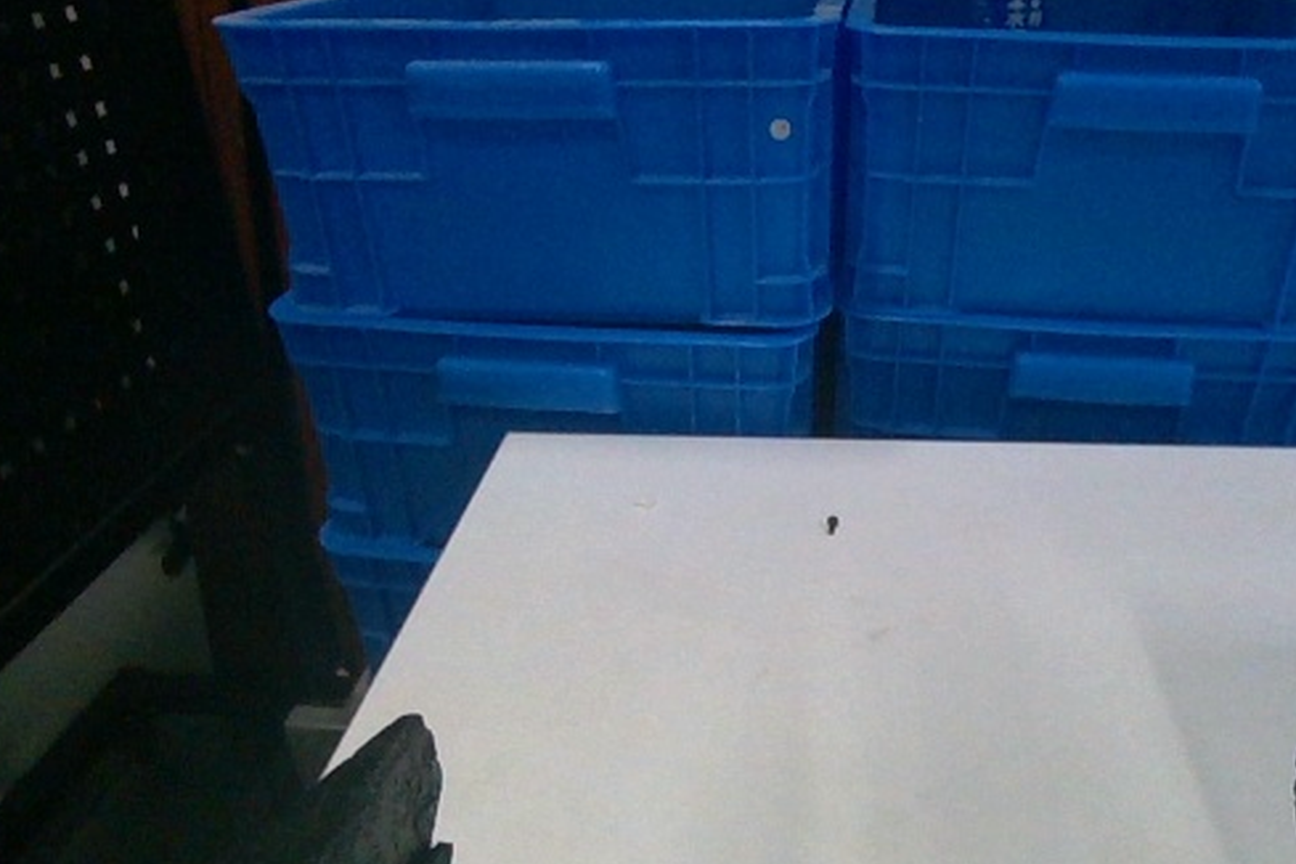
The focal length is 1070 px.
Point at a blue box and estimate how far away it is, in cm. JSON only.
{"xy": [544, 141], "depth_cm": 54.0}
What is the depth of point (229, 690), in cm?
125.0
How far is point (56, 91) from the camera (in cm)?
80.1
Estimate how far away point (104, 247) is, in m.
0.86
